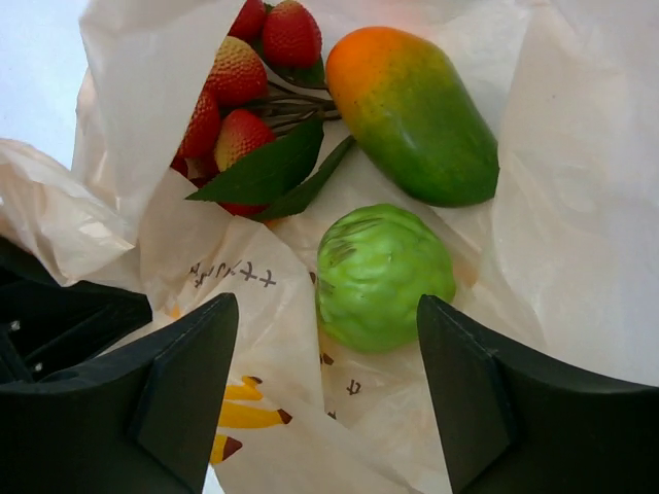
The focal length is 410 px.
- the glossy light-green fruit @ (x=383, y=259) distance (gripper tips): 5.9 centimeters
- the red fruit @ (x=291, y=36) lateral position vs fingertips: left by 2.1 centimeters
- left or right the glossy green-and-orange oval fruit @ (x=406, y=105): right
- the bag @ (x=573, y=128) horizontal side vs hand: right
